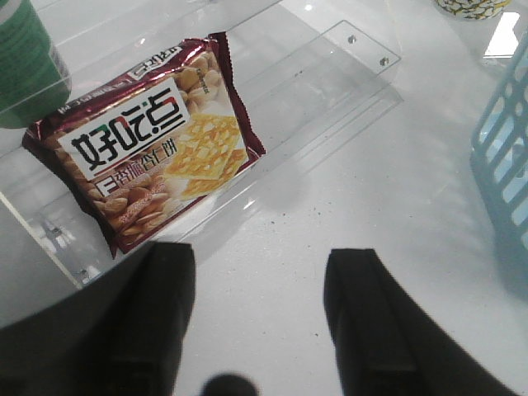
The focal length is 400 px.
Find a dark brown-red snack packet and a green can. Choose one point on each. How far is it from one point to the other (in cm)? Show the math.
Dark brown-red snack packet: pixel (153, 140), depth ≈ 27.4 cm
Green can: pixel (35, 87), depth ≈ 25.3 cm
Gap across the image ≈ 7.3 cm
Depth gap = 27.4 − 25.3 = 2.1 cm
Total distance = √(gap across the image² + depth gap²) = √(7.3² + 2.1²) = 7.6 cm
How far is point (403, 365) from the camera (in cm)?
7.2
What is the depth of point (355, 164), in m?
0.375
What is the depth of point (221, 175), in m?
0.333
